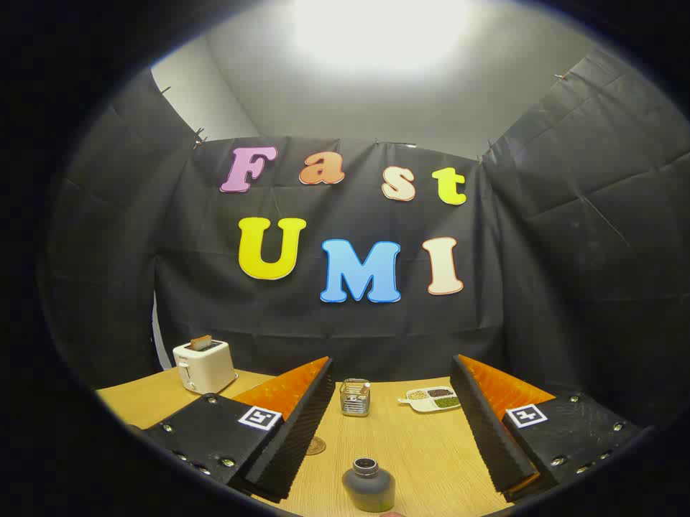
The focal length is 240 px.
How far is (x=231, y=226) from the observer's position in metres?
1.073

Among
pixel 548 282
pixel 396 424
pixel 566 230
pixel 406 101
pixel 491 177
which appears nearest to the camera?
pixel 396 424

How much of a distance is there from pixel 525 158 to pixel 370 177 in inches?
29.15

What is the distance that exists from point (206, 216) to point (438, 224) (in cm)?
118.9

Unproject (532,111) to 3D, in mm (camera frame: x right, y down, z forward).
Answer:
(764, -794, 584)

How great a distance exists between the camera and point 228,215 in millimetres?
1095

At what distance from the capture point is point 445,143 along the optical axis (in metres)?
1.941

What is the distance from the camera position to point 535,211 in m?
0.648

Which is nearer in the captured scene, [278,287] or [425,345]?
[425,345]

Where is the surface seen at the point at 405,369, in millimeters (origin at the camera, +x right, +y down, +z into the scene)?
(219, 501, 806)

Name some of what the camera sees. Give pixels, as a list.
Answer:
- wooden table (418,445)
- small dark grey bottle (368,486)
- round brown coaster (315,446)
- clear glass cup (355,397)
- white toaster (203,365)

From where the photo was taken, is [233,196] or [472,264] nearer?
[472,264]

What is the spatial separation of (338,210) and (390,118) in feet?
5.305

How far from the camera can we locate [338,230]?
1.026 metres

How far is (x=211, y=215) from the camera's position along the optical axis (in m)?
1.103

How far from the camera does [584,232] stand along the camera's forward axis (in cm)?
41.6

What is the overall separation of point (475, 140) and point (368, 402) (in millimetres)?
2519

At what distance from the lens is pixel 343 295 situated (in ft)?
3.075
